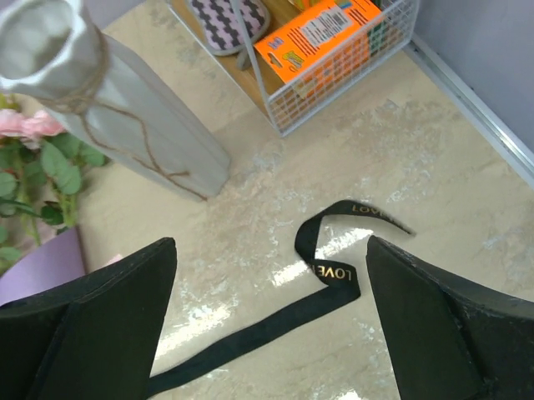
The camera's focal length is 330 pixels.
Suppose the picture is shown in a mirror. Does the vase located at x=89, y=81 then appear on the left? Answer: No
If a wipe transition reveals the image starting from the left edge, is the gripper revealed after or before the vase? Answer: After
